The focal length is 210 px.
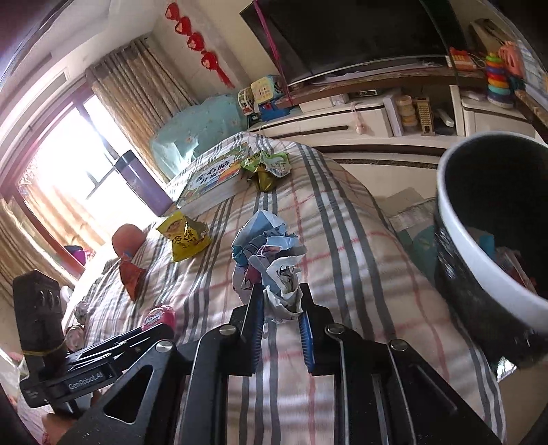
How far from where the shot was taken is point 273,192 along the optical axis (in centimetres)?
27.5

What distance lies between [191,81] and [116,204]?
91.33 inches

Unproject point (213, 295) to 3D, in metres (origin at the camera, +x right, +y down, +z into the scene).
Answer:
(-0.066, 0.062, 0.202)

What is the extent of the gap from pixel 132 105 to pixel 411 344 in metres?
2.71

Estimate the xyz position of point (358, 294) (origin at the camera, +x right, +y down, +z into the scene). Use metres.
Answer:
(0.053, 0.040, 0.129)

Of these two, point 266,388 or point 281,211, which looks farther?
point 281,211

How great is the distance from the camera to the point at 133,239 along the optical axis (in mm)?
425

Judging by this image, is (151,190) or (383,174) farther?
(383,174)

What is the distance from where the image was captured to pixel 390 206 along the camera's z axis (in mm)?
527

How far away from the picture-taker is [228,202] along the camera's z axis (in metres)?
0.33

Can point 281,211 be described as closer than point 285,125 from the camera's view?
Yes

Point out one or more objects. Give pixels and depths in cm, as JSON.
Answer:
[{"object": "crumpled blue-and-white wrapper", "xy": [267, 253], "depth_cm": 12.1}, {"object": "cardboard box", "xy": [407, 219], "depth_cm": 44.6}, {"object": "TV stand", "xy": [376, 109], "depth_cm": 83.1}]

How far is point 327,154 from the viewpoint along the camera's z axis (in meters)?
1.28

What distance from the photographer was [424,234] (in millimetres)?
362

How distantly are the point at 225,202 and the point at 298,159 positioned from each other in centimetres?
13.6

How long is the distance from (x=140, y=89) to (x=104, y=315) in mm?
2531

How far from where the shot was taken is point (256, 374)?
12.7 centimetres

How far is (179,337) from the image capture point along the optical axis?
18.2 cm
